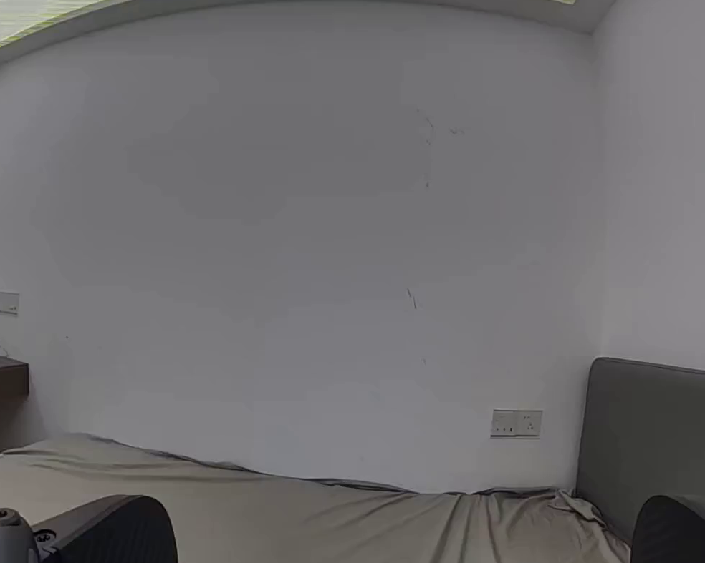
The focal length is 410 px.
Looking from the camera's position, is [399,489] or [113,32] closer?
[399,489]

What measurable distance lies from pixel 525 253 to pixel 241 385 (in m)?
1.079

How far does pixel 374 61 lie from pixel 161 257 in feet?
3.538

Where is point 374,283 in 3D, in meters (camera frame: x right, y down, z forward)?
(0.071, 0.007, 1.342)

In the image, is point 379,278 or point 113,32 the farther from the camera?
point 113,32

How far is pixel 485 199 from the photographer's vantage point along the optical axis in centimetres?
133.5

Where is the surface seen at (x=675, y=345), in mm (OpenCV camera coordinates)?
(840, 155, 831)

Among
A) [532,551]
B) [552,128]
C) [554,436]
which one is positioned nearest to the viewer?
[532,551]

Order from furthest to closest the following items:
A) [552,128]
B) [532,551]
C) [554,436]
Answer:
1. [552,128]
2. [554,436]
3. [532,551]

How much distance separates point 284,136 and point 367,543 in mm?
1331

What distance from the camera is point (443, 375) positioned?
4.236 ft

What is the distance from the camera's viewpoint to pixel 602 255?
50.24 inches

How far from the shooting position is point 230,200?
4.660ft

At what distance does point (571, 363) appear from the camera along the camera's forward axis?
1250 mm

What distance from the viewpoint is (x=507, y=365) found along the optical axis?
1.273 metres

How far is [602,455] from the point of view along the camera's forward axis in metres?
1.014

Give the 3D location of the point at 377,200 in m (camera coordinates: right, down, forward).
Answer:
(0.083, -0.276, 1.369)

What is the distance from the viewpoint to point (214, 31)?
151.5 centimetres

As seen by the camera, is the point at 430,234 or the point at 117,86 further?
the point at 117,86

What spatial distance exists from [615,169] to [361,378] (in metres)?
1.169

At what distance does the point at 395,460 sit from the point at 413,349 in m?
0.385

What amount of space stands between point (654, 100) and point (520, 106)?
0.509 m

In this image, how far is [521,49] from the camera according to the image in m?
1.381
